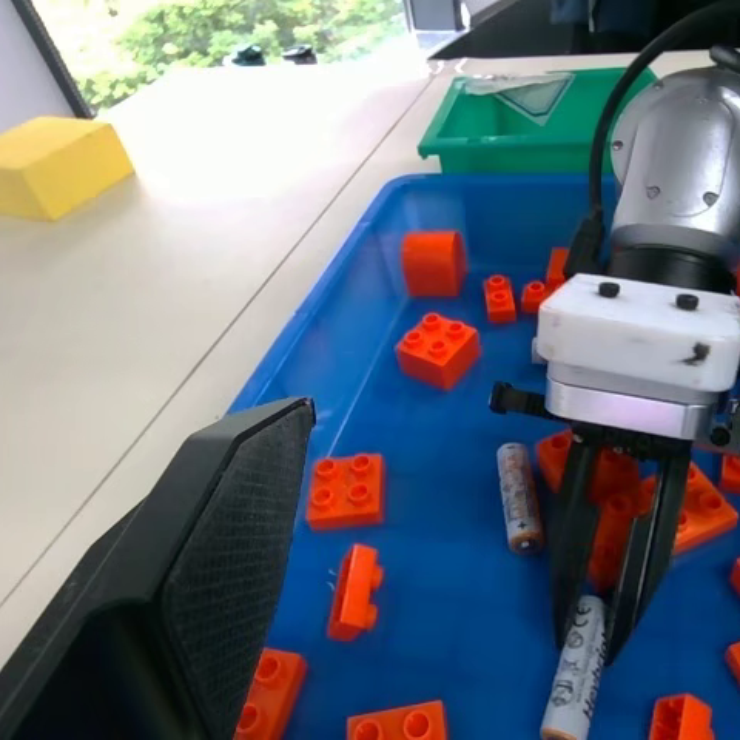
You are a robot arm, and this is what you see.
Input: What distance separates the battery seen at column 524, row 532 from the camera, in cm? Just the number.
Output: 22.2
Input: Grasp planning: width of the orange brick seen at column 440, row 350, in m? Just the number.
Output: 0.037
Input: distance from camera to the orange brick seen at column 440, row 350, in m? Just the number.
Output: 0.288
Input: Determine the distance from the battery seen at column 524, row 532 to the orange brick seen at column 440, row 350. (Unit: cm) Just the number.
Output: 10.2
